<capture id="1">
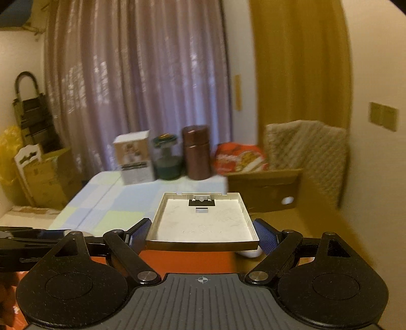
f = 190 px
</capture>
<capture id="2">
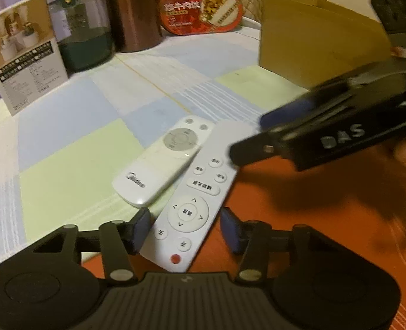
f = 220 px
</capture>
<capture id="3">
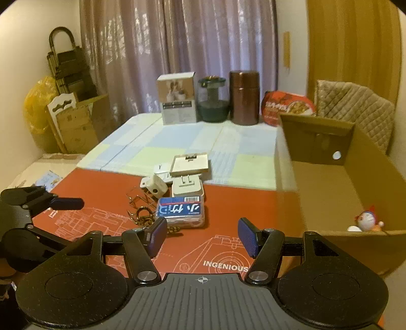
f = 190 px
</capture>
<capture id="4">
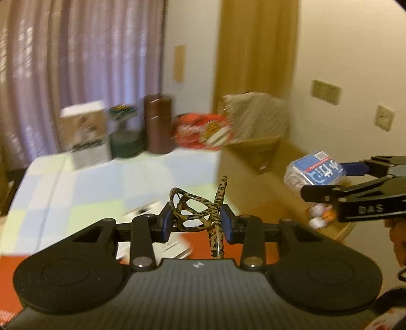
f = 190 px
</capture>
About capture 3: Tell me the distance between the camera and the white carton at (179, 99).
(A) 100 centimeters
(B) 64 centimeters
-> (B) 64 centimeters
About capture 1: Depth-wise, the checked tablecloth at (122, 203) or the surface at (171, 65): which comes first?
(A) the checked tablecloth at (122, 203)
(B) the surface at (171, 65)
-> (A) the checked tablecloth at (122, 203)
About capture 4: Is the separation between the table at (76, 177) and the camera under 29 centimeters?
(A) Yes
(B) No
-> (B) No
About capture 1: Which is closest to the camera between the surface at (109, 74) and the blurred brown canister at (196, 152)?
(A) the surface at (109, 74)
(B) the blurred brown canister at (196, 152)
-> (B) the blurred brown canister at (196, 152)
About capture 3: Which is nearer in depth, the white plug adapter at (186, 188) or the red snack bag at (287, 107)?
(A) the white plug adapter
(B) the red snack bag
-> (A) the white plug adapter
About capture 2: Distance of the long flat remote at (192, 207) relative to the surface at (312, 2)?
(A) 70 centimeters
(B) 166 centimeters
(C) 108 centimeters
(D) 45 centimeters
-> (D) 45 centimeters
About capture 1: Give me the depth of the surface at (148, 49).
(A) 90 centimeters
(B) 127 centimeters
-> (B) 127 centimeters
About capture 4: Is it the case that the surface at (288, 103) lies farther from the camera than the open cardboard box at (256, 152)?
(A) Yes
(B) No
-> (A) Yes
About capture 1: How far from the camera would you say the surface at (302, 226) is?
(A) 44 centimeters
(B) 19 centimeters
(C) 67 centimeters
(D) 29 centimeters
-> (A) 44 centimeters
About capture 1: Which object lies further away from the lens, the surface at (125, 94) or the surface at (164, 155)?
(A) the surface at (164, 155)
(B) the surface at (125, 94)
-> (B) the surface at (125, 94)
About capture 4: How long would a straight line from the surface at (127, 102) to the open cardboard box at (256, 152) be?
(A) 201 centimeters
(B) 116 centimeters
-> (B) 116 centimeters
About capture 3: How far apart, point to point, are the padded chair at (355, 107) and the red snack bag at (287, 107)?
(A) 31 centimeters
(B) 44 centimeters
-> (A) 31 centimeters
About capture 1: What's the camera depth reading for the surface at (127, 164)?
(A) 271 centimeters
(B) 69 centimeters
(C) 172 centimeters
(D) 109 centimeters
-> (B) 69 centimeters
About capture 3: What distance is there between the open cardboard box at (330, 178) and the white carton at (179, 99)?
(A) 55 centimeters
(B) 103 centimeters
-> (A) 55 centimeters
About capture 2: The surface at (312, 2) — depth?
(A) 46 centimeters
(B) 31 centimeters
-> (B) 31 centimeters
